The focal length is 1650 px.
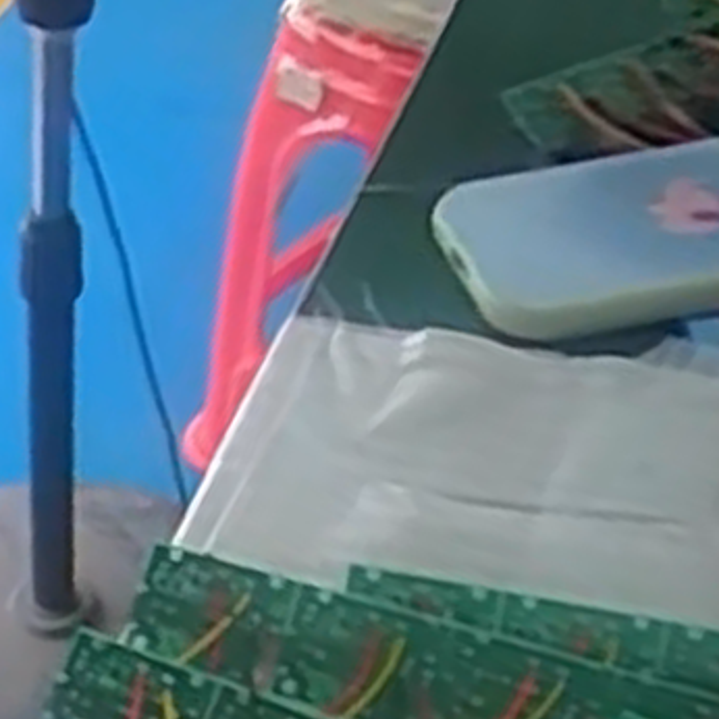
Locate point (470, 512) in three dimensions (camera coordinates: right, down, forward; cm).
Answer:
(2.8, 3.8, 41.4)

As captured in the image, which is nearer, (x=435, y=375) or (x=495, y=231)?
(x=435, y=375)

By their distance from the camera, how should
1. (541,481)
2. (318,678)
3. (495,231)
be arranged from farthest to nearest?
1. (495,231)
2. (541,481)
3. (318,678)

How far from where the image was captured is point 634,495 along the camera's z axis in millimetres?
419

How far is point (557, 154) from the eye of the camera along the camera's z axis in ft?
1.844

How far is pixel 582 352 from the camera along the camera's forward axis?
0.469m

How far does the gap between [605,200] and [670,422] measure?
0.335 feet

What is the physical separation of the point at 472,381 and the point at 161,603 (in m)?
0.131

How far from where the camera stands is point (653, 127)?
1.861 feet

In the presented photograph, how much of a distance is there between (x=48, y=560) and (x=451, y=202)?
81.2 cm

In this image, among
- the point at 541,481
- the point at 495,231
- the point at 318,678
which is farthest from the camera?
the point at 495,231

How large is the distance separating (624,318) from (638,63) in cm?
14.6

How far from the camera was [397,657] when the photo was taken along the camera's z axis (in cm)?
35.1

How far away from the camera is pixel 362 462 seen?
16.86 inches

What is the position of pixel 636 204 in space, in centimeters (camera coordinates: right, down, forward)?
(8.5, -4.7, 51.7)

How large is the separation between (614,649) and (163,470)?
3.664 feet

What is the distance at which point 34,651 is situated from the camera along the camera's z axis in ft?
4.161

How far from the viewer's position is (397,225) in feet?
1.725

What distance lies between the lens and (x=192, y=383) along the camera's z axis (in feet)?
5.014

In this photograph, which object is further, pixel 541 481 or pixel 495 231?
pixel 495 231

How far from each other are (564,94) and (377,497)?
209 millimetres

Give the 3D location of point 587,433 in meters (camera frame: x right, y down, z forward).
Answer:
(0.060, 0.020, 0.440)
